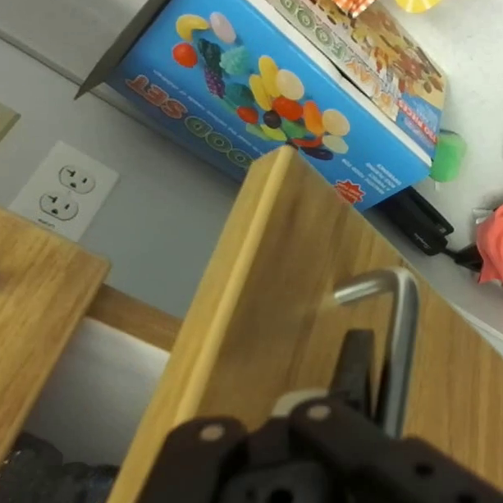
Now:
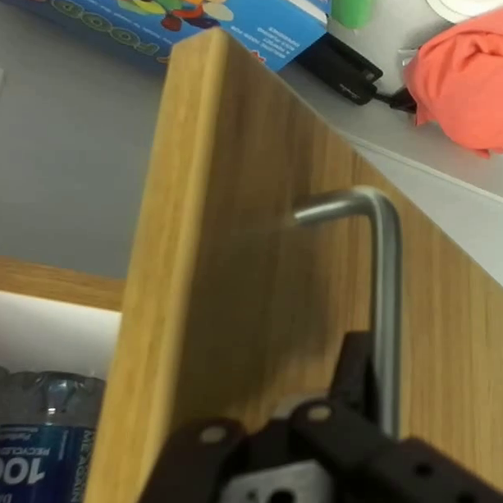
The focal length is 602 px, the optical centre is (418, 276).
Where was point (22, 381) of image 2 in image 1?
[76, 471]
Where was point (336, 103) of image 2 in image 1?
[406, 250]
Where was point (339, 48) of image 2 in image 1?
[418, 200]
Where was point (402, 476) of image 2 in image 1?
on the gripper
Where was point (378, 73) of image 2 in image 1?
[450, 229]
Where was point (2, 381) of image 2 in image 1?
[55, 466]
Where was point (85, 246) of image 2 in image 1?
hidden
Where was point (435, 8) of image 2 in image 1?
out of view
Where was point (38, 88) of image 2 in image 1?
[146, 195]
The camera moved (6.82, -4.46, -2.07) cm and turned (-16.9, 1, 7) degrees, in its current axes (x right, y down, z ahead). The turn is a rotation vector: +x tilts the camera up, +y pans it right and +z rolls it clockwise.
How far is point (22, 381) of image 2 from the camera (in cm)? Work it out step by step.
In image 1: (76, 471)
Lens distortion: small
Without the rotation = (76, 471) rotated by (16.9, -1, -7) degrees = (97, 327)
Disparity in x = 97 - 22 = 75 px
Pixels from centre = 97 - 418 = -321 px
Depth = (focal length * move right - pixels from centre * move ahead) / disparity = (602 * 6.82 - (-321) * (-2.07)) / 75 = (4105.64 - 664.47) / 75 = 3441.17 / 75 = 45.9 cm
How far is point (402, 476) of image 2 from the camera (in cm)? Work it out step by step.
In image 1: it moves with the camera, so can't triangulate
Depth: about 9.0 cm
